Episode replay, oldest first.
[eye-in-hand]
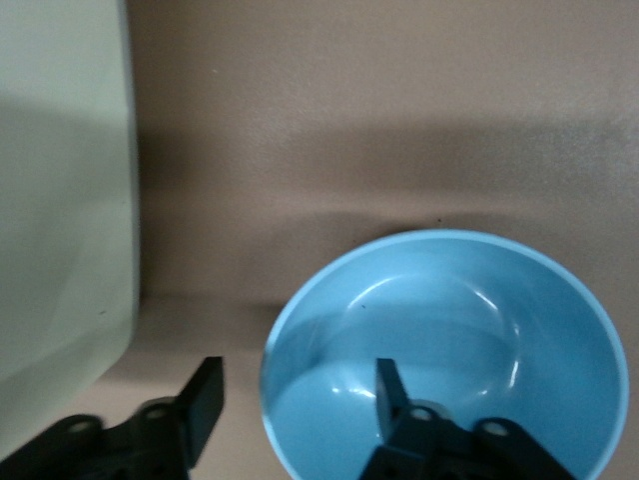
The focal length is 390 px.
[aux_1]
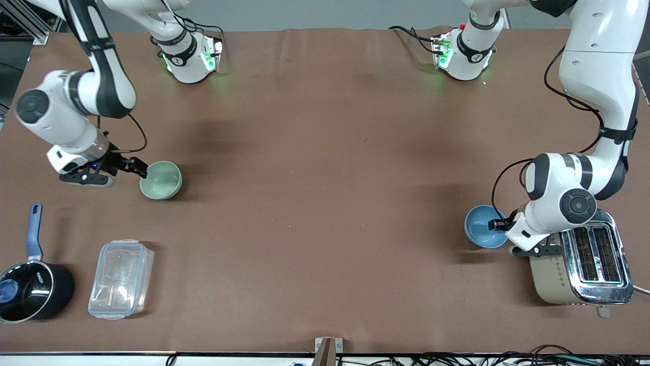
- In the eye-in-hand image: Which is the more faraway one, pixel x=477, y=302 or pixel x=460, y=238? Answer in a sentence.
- Comparing pixel x=477, y=302 with pixel x=460, y=238, the object at greater depth is pixel x=477, y=302.
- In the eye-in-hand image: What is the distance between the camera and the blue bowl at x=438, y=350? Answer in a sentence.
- The z-distance from the camera to the blue bowl at x=438, y=350 is 18.9 cm.
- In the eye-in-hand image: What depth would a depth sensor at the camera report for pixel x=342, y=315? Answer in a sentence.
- The distance between the camera and pixel x=342, y=315 comes out to 18.8 cm.
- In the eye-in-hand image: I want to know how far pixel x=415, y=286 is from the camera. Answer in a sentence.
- Looking through the camera, pixel x=415, y=286 is about 18.3 cm away.
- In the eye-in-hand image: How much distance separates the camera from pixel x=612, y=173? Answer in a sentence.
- Seen from the camera, pixel x=612, y=173 lies at a depth of 16.9 cm.
